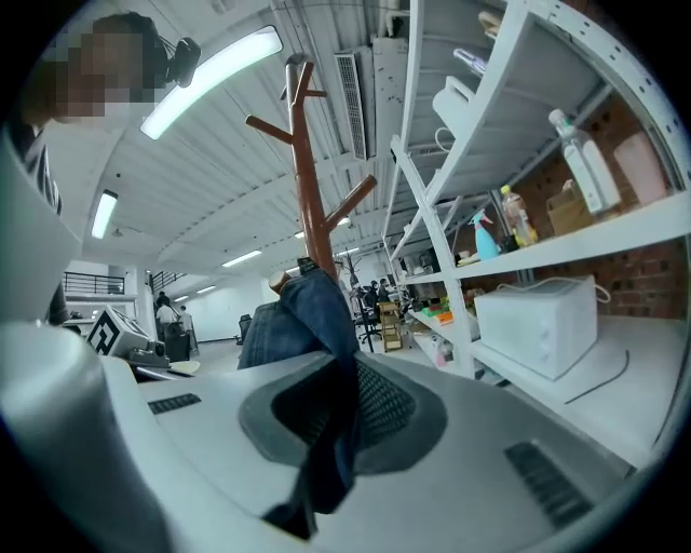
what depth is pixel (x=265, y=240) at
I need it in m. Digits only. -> 3.88
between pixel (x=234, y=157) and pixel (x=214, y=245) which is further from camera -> pixel (x=214, y=245)
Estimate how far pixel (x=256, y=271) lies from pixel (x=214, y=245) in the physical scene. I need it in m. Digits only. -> 1.67
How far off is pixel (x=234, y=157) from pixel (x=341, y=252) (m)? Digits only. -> 3.43
